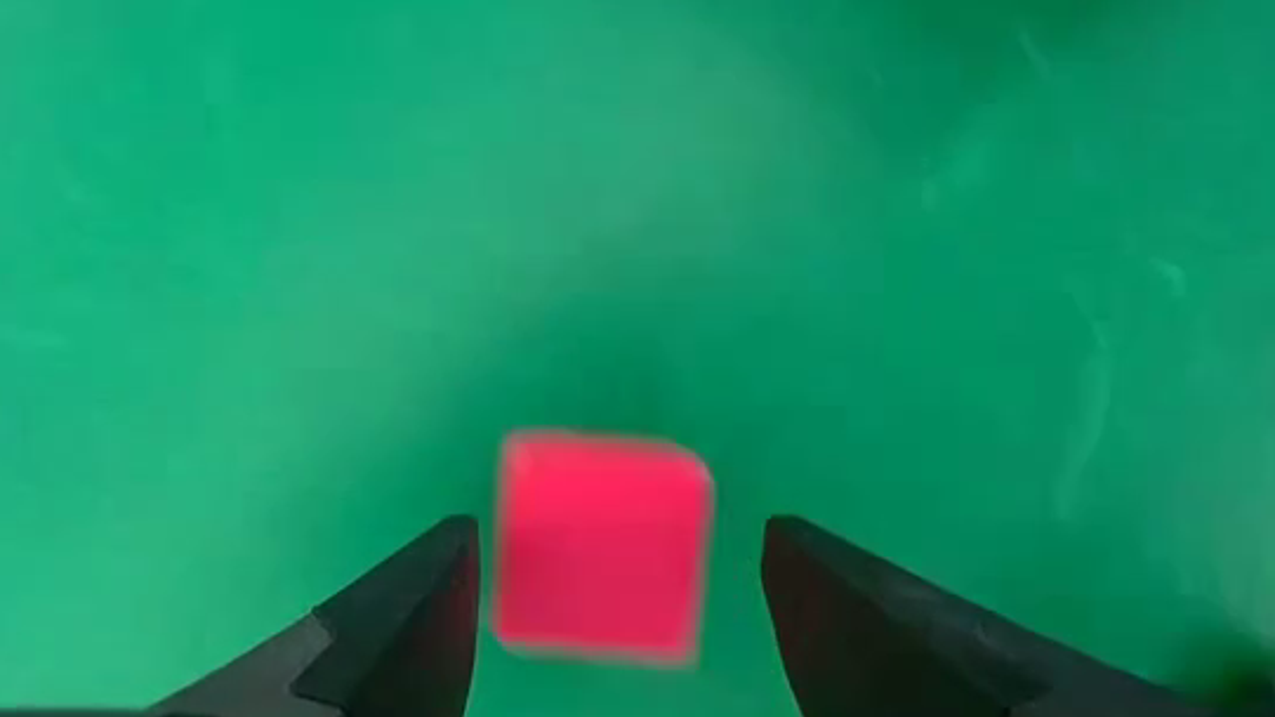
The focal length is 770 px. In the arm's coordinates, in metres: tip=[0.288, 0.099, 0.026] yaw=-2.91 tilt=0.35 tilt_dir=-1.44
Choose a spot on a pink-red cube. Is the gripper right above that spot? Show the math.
Pink-red cube: pixel (597, 546)
Spot straight below the gripper: (601, 528)
Gap right in the picture: about -0.001 m
Gap up in the picture: about -0.003 m
Picture right, in the arm's axes = (cos(yaw), sin(yaw)) = (cos(-2.91), sin(-2.91)) = (-0.973, -0.230)
Picture up, in the arm's axes = (-sin(yaw), cos(yaw)) = (0.230, -0.973)
Move = gap right * picture right + gap up * picture up = -0.001 * (-0.973, -0.230) + (-0.003) * (0.230, -0.973) = (0.000, 0.003) m
Goal = tip + move = (0.288, 0.099) + (0.000, 0.003) = (0.288, 0.102) m
Length of the move = sqrt(0.000^2 + 0.003^2) = 0.003 m
Lined up (within 0.02 m)? 0.003 < 0.02, so yes
